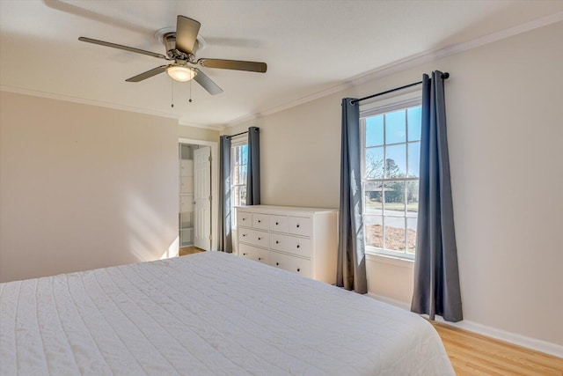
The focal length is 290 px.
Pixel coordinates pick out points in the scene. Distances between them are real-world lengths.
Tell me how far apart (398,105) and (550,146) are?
127 centimetres

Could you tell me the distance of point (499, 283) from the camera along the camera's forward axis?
2.32 metres

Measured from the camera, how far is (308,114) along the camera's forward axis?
12.8ft

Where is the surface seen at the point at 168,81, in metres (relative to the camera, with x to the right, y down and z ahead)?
(-1.29, -1.22, 3.28)

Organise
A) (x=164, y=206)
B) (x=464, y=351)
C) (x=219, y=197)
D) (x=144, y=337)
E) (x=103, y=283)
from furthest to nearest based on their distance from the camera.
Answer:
(x=219, y=197)
(x=164, y=206)
(x=464, y=351)
(x=103, y=283)
(x=144, y=337)

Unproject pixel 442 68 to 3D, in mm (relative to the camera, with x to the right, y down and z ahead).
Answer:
(1479, -1102, 2645)

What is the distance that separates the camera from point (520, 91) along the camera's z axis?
88.1 inches

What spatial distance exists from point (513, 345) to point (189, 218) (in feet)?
18.4

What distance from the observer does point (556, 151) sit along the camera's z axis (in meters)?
2.08

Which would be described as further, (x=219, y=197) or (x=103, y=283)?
(x=219, y=197)

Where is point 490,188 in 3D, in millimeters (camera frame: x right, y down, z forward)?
(1728, 7, 2375)

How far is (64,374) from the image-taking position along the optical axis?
0.87 meters

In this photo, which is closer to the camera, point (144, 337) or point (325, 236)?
point (144, 337)

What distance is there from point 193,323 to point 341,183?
94.4 inches

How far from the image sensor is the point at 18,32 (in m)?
2.21

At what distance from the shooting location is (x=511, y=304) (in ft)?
7.42

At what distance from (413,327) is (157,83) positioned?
3.41 m

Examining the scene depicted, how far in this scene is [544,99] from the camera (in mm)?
2131

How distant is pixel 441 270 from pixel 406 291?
48 centimetres

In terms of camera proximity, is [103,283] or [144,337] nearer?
[144,337]

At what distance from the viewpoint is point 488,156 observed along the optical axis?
7.82 feet

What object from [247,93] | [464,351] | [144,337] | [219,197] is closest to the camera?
[144,337]

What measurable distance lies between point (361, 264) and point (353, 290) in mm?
348
